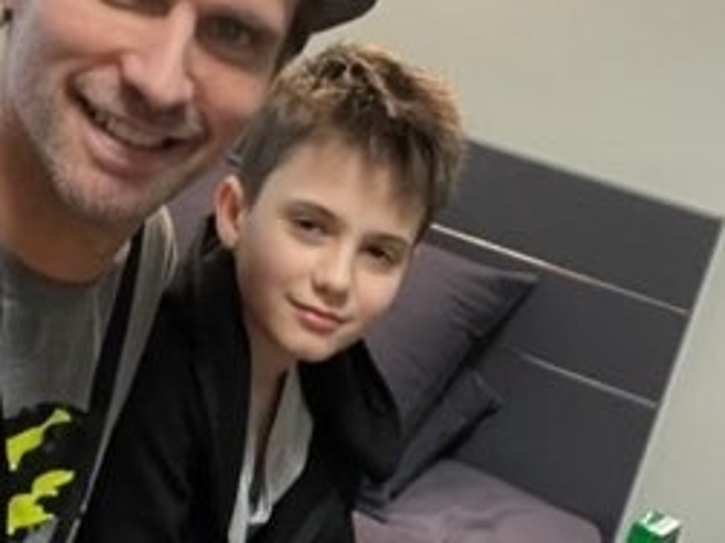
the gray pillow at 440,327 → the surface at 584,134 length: 0.3 m
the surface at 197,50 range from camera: 1.1 m
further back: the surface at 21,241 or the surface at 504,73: the surface at 504,73
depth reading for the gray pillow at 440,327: 1.9 m
